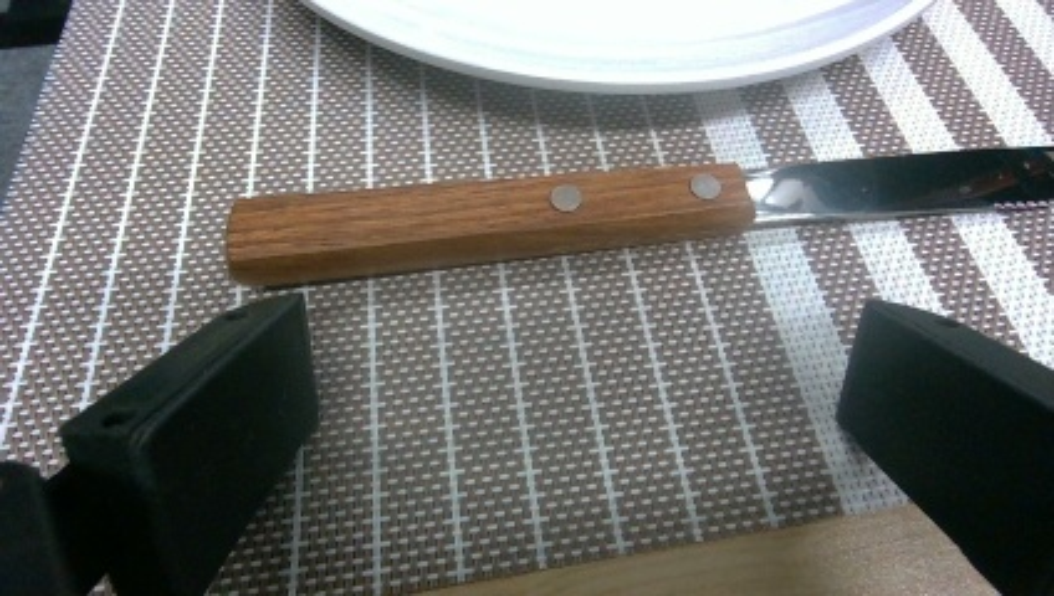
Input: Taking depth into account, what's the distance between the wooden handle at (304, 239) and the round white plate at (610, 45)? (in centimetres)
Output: 7.8
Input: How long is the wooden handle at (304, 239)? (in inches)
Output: 3.8
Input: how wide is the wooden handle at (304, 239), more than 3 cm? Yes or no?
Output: No.
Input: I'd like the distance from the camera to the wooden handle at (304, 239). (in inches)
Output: 3.7
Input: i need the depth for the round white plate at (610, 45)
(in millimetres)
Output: 121
